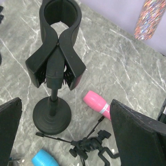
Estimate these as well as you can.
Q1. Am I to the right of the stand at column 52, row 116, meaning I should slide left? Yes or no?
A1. yes

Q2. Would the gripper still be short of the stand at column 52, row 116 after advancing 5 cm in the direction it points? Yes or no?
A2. yes

